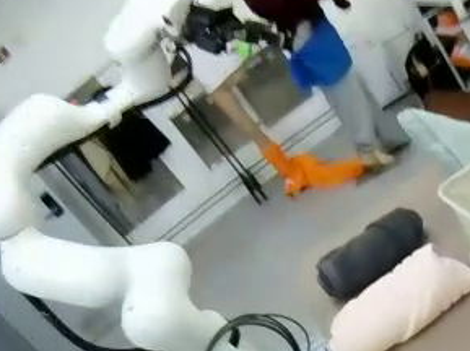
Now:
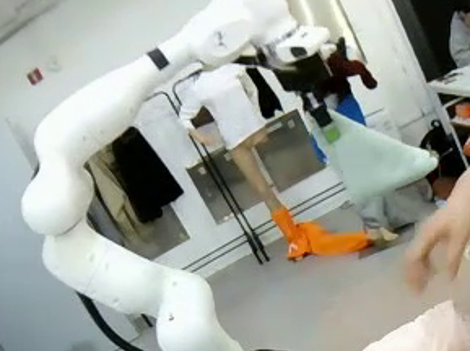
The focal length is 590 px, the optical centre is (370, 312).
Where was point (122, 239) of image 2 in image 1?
[116, 202]
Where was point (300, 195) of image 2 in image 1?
[290, 128]
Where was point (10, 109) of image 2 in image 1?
out of view
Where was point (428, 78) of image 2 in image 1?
out of view
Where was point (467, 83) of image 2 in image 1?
out of view
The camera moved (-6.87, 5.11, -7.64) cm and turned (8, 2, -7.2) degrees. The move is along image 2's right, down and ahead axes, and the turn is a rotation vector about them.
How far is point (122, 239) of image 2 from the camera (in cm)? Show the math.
Same point in image 1: (116, 202)
Lens distortion: too large to triangulate
Depth by eye ≈ 405.0 cm
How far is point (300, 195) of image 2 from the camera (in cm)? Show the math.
Same point in image 1: (290, 128)
Lens distortion: too large to triangulate
Depth by eye ≈ 442.6 cm
